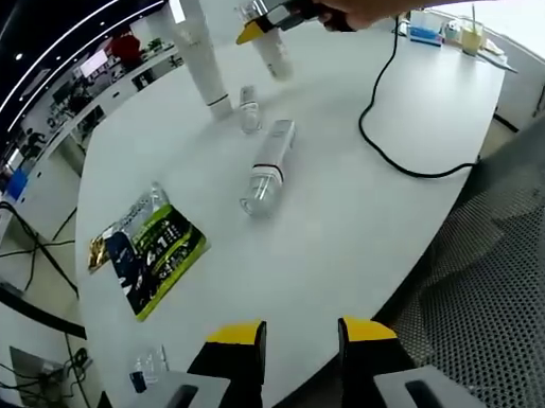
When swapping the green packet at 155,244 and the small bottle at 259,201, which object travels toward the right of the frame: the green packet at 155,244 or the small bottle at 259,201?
the green packet
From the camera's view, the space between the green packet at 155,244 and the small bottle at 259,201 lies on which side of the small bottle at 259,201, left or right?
left
